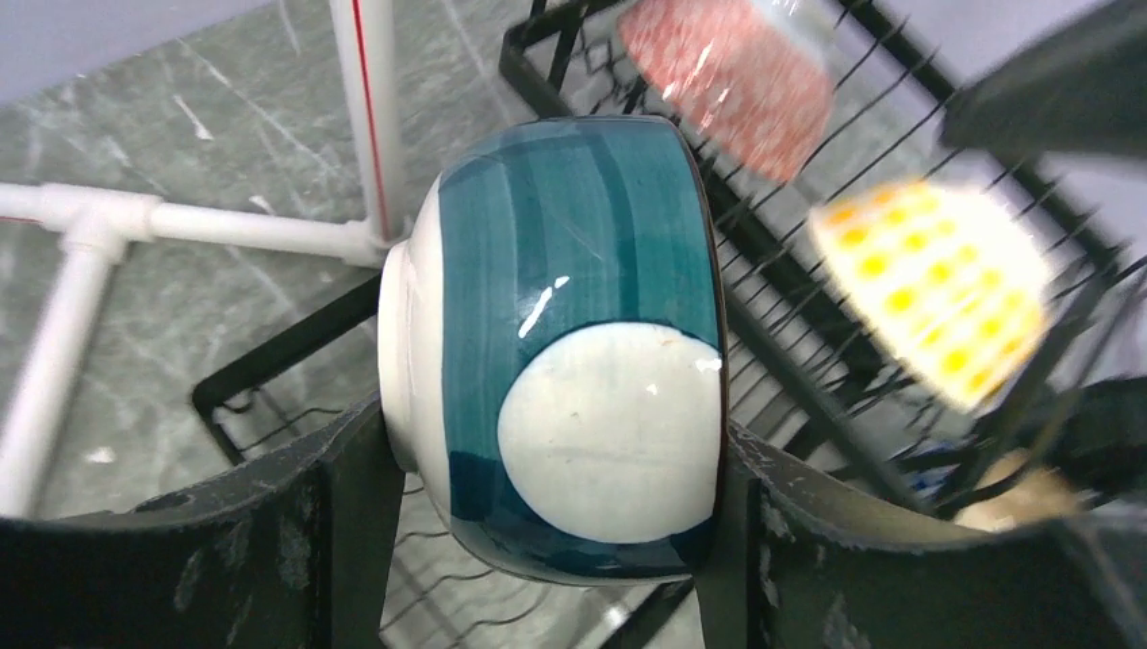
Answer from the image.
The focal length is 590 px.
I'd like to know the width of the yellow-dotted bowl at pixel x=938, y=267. 9.1 centimetres
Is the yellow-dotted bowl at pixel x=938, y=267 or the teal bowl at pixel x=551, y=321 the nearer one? The teal bowl
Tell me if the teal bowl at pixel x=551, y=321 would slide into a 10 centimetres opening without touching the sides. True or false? True
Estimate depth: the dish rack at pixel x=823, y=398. 22.1 centimetres
